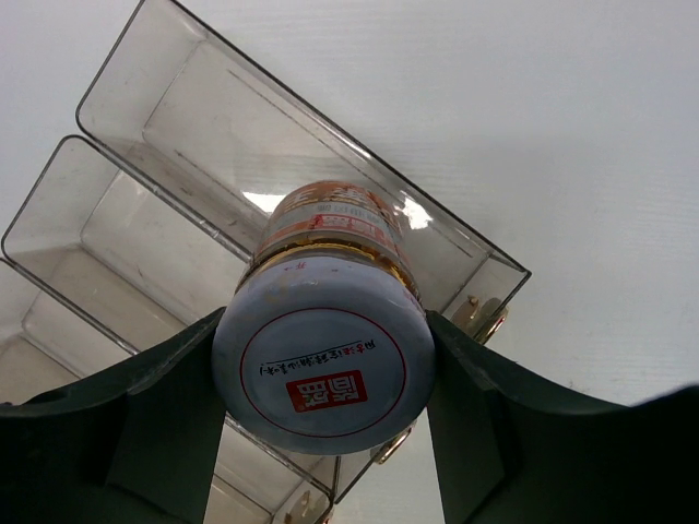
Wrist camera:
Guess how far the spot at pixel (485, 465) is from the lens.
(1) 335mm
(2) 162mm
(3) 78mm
3
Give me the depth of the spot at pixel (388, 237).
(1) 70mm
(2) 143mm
2
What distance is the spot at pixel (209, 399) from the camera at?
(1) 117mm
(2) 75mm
1
